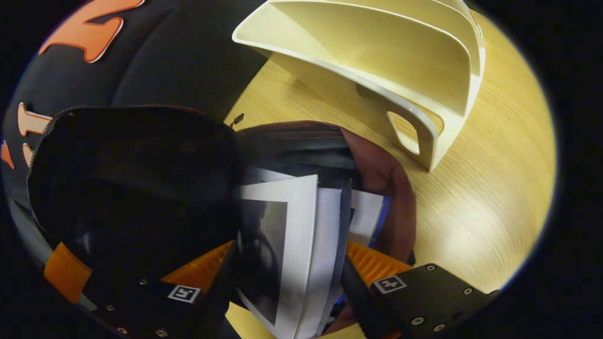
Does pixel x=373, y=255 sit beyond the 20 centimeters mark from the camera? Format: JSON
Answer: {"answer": false}
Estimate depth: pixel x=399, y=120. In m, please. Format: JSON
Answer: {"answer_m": 0.204}
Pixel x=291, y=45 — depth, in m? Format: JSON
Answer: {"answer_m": 0.198}
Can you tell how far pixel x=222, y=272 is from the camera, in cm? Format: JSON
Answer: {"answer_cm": 9.3}
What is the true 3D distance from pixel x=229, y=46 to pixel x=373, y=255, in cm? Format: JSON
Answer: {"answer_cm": 46.2}
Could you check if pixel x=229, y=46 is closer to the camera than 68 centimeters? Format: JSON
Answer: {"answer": true}
